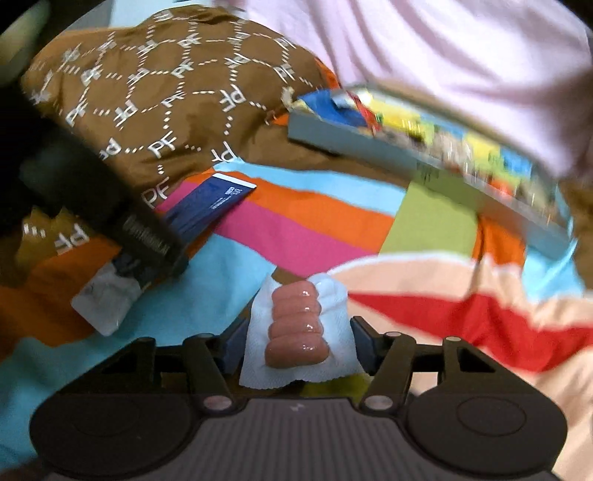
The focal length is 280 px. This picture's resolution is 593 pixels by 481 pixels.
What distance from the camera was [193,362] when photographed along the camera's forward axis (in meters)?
0.074

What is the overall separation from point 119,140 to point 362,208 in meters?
0.277

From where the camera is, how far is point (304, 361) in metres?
0.121

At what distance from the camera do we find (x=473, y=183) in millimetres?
216

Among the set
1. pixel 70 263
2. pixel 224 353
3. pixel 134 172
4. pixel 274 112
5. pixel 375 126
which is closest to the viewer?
pixel 224 353

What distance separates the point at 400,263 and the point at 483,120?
35.5cm

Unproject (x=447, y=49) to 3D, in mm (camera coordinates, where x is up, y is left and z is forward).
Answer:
(363, -258, 324)

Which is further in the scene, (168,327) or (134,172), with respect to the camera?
(134,172)

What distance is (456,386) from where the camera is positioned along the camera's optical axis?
5.7 centimetres

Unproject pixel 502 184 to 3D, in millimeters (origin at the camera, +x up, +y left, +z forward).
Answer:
(77, -214, 224)

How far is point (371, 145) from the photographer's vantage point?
0.840 ft

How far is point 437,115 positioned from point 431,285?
35.8 centimetres

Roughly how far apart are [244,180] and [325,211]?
0.289ft

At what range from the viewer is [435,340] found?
17.4 centimetres

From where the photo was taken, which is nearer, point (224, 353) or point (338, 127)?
point (224, 353)

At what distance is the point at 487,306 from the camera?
6.91 inches

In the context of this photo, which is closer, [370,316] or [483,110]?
[370,316]

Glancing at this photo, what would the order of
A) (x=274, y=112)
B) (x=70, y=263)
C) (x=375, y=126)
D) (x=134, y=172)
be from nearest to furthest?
1. (x=70, y=263)
2. (x=134, y=172)
3. (x=375, y=126)
4. (x=274, y=112)

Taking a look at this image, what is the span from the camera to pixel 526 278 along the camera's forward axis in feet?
0.659

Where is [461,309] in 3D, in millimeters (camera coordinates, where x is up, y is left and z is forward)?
(-41, -125, 184)

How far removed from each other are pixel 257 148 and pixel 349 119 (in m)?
0.149

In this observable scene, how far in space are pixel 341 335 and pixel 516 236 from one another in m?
0.234

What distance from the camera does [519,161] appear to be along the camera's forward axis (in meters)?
0.341
